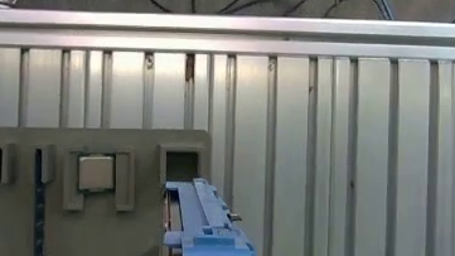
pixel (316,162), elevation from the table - 0 cm
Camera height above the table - 48 cm
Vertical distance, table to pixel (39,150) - 3 cm
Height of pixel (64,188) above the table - 2 cm
